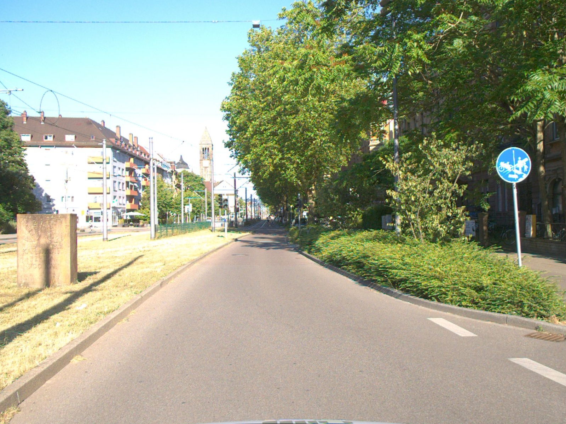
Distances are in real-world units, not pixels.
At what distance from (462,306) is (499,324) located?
105 centimetres

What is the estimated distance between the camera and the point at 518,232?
21718 millimetres

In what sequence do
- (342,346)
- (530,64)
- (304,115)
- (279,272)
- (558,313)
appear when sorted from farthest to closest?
(304,115) > (279,272) > (530,64) > (558,313) > (342,346)

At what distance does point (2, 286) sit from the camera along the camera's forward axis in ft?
47.2

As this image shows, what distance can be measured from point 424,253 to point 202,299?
4691mm

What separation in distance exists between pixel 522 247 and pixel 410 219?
10223 mm

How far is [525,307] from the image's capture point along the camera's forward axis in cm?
871

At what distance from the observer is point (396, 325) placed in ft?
27.6

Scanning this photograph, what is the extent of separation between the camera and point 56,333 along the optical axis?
7296 mm

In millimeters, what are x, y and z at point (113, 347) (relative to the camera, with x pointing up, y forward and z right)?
(-1545, 6815, -2022)

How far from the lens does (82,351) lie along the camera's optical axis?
6.46 metres

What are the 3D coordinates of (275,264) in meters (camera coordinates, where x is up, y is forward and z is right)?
(-1.82, 20.75, -0.28)

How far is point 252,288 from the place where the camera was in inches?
514

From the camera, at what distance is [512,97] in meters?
13.4

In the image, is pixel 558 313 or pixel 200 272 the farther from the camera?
pixel 200 272

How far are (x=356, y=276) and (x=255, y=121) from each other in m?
33.4

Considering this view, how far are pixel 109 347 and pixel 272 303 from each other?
409cm

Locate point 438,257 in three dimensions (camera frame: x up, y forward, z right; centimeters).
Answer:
(-87, 1146, 310)

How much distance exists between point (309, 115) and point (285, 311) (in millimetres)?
35563

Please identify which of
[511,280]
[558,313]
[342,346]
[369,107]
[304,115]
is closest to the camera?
[342,346]

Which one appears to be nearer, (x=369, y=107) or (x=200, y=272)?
(x=200, y=272)

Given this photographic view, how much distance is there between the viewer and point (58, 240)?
13.0 meters

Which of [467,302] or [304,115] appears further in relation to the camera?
[304,115]
